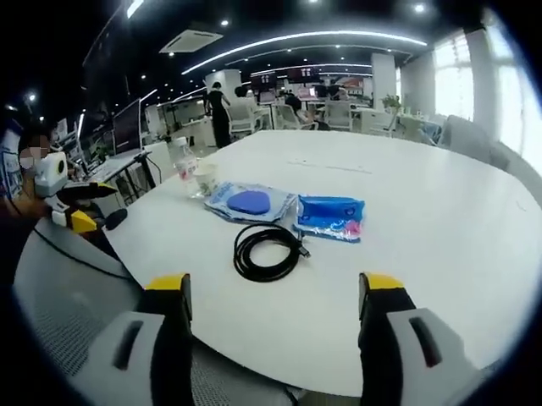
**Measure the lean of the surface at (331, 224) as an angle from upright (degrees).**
76

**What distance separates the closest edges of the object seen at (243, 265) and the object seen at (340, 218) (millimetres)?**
20

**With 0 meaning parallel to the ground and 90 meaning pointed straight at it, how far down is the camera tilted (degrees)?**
33

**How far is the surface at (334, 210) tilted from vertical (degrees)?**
23

